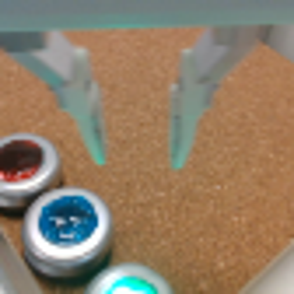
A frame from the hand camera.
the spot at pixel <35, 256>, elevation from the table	1.2 in.
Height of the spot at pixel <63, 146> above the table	0.0 in.
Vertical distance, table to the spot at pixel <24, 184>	1.5 in.
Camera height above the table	11.5 in.
